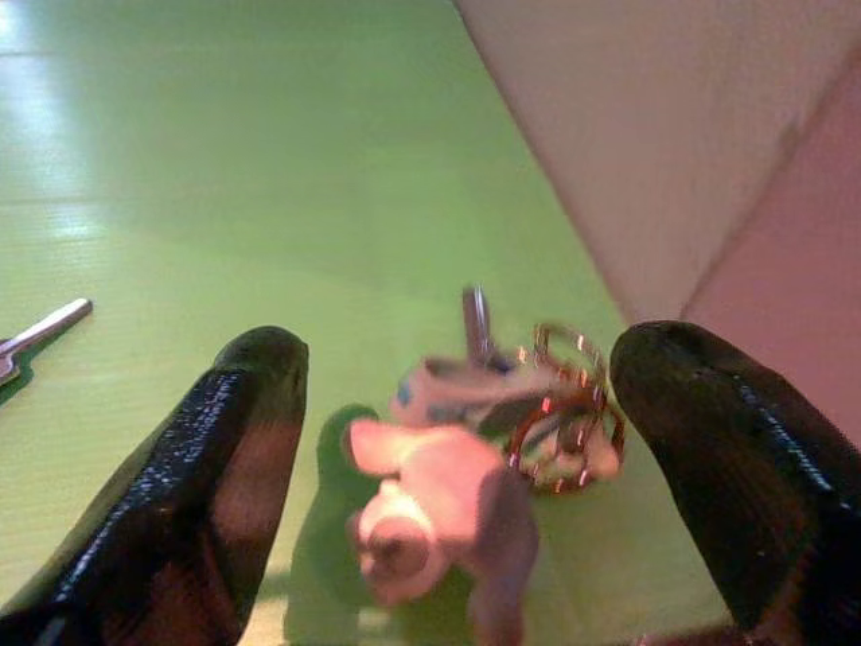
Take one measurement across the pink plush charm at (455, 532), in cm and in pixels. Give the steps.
Physical size ≈ 3.7 cm
Edges: (350, 532), (537, 532)
Apparent size = 537 - 350 = 187 px
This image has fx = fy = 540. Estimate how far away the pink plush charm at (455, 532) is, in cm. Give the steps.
Depth = focal length × physical size / apparent size = 540 × 3.7 / 187 = 10.7 cm
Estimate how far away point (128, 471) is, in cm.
6.2
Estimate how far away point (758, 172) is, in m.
0.125
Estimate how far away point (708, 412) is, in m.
0.074
